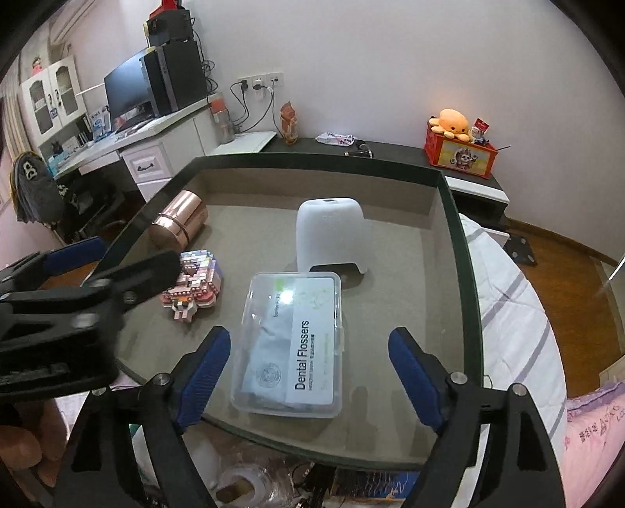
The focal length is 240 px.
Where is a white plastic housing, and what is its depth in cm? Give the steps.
Pixel: (332, 234)
Edge pixels: (296, 234), (368, 236)
Span in pixels = √((368 - 296)² + (236 - 234)²) = 72 px
Actual span ≈ 5.5 cm
Depth = focal length × actual span / span in pixels = 240 × 5.5 / 72 = 18.3 cm
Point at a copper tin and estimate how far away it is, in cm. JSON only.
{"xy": [178, 224], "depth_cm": 20.1}
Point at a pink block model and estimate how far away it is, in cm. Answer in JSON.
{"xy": [195, 287], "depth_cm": 16.7}
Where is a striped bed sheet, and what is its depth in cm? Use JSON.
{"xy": [512, 312], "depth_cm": 15.3}
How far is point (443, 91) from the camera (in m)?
0.79
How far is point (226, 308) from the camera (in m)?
0.18
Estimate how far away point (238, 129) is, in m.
1.20
